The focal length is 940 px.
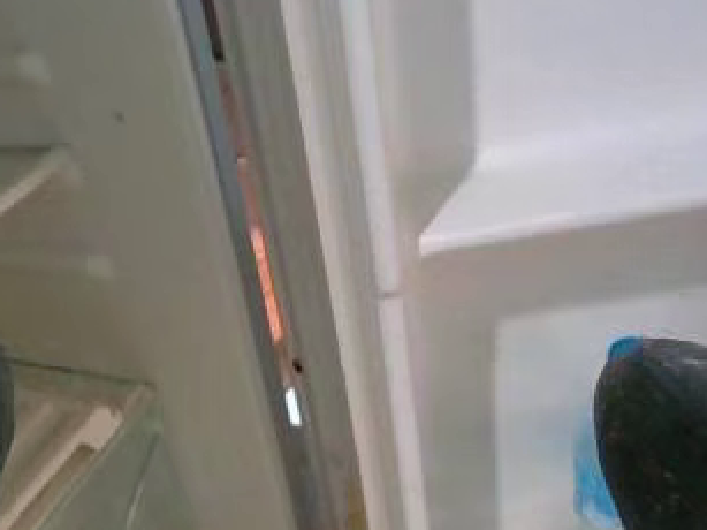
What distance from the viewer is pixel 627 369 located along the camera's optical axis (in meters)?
0.10

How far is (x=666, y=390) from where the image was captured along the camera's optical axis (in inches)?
3.51

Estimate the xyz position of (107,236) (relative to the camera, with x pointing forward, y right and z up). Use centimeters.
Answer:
(55.4, -15.0, 1.7)

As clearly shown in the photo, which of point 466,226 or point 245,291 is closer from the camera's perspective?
point 466,226

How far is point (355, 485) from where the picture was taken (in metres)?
0.60

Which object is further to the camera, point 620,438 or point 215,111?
point 215,111

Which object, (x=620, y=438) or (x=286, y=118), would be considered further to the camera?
(x=286, y=118)

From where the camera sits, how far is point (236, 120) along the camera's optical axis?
0.49 metres

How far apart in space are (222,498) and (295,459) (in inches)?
3.00

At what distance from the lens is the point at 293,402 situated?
59.1 centimetres

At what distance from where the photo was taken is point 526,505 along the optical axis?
0.64 m

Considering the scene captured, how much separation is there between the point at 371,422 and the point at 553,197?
15.5 centimetres

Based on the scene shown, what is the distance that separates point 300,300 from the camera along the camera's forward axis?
0.53 meters

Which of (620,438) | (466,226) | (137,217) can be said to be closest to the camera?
(620,438)

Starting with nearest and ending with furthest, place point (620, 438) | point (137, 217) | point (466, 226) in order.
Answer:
point (620, 438) → point (466, 226) → point (137, 217)

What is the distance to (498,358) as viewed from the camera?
0.57 meters

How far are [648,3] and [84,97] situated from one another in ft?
0.95

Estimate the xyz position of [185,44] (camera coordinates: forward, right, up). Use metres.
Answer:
(0.471, -0.086, 0.111)

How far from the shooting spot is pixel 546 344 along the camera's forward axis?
22.26 inches

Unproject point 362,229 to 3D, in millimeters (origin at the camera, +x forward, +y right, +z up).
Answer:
(426, 3, 15)

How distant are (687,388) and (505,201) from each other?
1.230 feet

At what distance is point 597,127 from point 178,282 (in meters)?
0.25

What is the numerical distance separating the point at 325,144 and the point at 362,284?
2.80 inches
